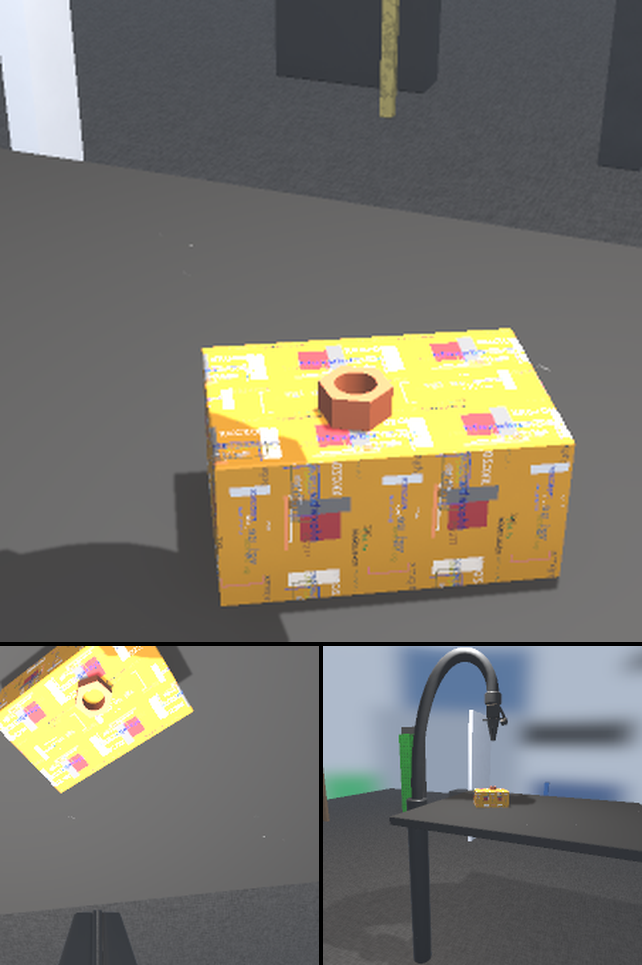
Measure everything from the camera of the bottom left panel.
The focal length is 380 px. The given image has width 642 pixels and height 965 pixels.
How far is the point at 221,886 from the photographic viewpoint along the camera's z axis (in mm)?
571

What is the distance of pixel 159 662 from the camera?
28.5 centimetres

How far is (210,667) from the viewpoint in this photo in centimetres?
36.5

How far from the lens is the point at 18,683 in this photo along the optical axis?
31.1 cm

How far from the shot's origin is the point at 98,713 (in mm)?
286

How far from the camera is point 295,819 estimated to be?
50.9cm

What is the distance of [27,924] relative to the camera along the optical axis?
1822 millimetres

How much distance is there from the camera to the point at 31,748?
1.012 ft
